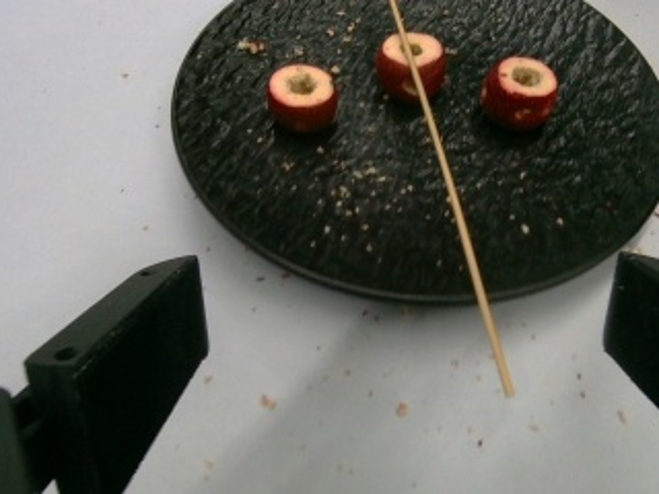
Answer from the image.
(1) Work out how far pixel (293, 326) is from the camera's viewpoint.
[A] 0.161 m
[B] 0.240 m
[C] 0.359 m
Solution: A
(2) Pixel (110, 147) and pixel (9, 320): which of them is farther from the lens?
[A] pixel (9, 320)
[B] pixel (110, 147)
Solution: B
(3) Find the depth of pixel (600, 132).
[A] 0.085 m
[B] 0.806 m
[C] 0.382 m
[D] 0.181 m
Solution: D
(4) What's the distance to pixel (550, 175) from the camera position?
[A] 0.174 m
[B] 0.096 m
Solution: A
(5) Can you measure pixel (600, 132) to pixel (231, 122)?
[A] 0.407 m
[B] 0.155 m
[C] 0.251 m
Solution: B
